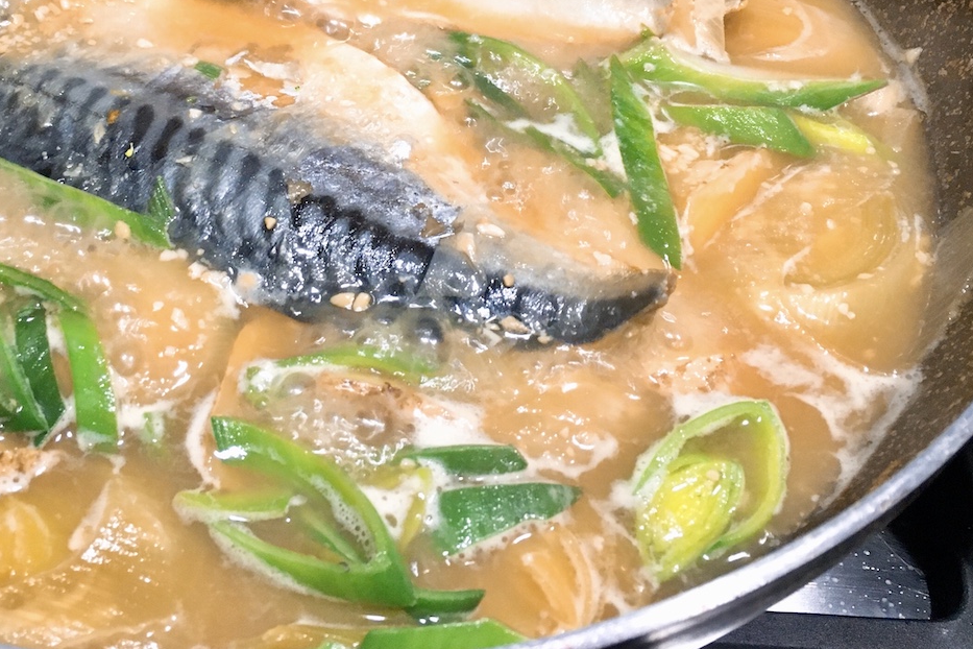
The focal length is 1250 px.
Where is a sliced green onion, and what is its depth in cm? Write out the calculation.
Position in the image: (739, 79)
Edge pixels: (619, 58), (883, 86)
Size in the image = sqrt((883 - 619)^2 + (86 - 58)^2) = 265 px
True size ≈ 6.8 cm
Distance = focal length * true size / size in the image = 1250 * 6.8 / 265 = 32.1 cm
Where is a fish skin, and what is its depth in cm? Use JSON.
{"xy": [281, 198], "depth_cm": 27.5}
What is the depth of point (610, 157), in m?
0.309
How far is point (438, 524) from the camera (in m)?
0.250
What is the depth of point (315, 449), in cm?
25.7
